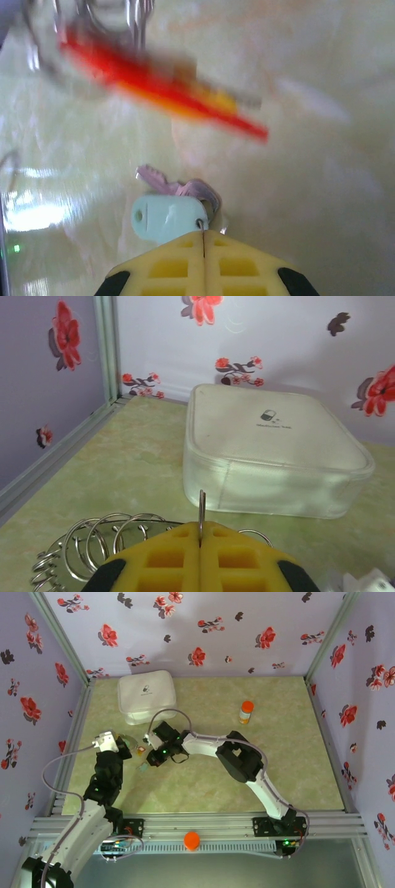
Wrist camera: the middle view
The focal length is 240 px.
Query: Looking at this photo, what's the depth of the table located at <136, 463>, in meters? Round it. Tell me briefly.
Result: The table located at <136, 463> has a depth from the camera of 0.40 meters.
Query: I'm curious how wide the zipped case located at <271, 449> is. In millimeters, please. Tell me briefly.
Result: The zipped case located at <271, 449> is roughly 257 millimeters across.
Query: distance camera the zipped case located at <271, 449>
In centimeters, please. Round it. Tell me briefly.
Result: The zipped case located at <271, 449> has a depth from the camera of 32 centimeters.
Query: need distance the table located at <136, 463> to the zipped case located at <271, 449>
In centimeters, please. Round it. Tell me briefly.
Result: From the table located at <136, 463> to the zipped case located at <271, 449> it is 22 centimeters.
